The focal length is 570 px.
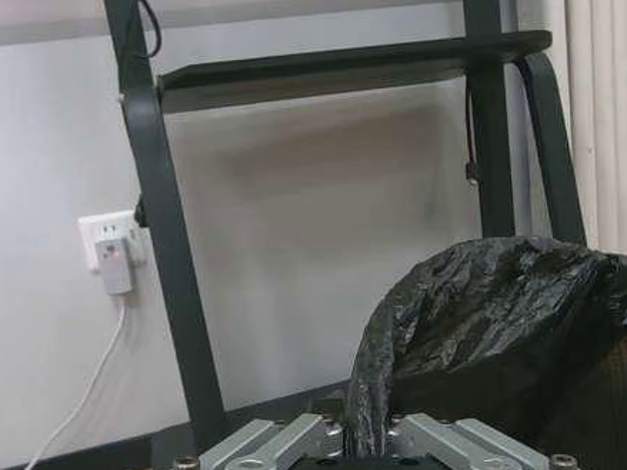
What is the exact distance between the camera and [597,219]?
0.920 metres

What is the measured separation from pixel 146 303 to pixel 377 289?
15.78 inches

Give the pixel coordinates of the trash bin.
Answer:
(610, 356)

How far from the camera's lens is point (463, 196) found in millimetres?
1032

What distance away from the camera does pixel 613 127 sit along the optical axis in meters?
0.908

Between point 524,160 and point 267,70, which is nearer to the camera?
point 267,70

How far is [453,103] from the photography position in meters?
1.004

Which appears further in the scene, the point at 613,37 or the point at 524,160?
the point at 524,160

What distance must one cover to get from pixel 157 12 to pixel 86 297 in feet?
1.487

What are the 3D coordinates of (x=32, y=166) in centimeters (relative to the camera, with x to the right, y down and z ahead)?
(-42.1, -10.1, 85.6)

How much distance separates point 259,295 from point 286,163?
0.227 metres

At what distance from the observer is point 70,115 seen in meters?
0.860

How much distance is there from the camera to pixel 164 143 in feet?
2.111

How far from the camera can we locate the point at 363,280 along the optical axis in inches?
39.59

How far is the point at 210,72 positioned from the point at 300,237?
1.356 feet

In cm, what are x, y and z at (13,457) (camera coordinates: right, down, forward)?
(-49.1, 36.5, 89.6)

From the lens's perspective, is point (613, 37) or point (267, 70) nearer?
point (267, 70)

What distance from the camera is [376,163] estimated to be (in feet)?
3.228
